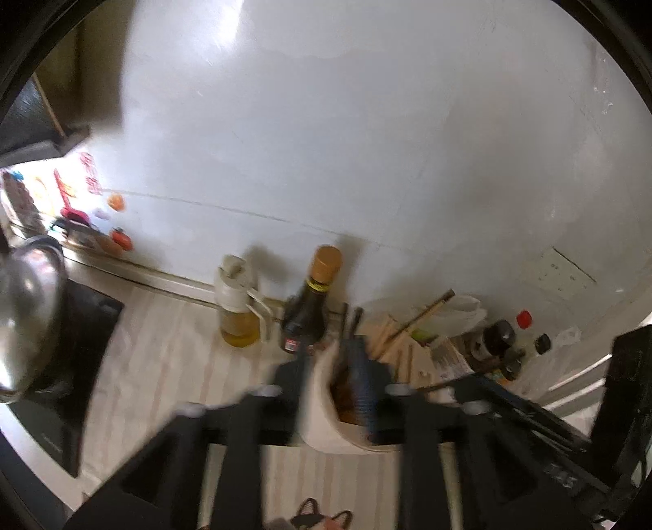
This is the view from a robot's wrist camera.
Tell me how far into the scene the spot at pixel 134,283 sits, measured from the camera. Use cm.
41.4
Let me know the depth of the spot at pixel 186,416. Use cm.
6.6
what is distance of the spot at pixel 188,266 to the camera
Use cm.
38.5
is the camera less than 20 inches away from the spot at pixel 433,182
Yep
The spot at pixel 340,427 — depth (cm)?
20.2
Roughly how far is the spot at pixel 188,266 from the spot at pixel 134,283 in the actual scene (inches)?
6.9
